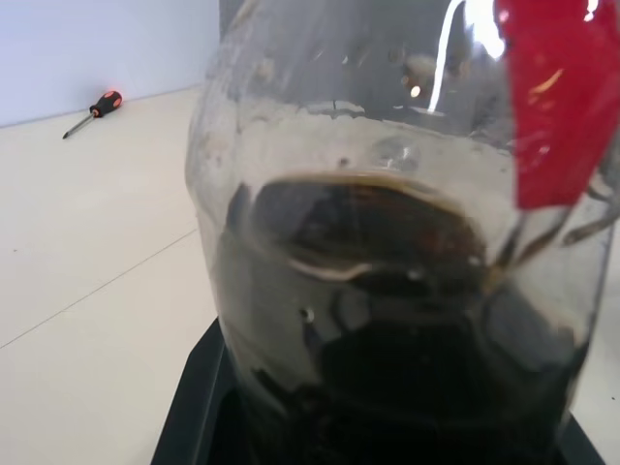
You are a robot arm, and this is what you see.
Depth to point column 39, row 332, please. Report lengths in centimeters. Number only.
25.5

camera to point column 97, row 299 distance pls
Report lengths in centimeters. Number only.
28.2

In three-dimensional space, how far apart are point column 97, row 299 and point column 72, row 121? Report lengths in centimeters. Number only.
40.8

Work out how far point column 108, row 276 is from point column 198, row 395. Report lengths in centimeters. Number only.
27.6

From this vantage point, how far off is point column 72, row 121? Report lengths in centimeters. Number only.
56.4

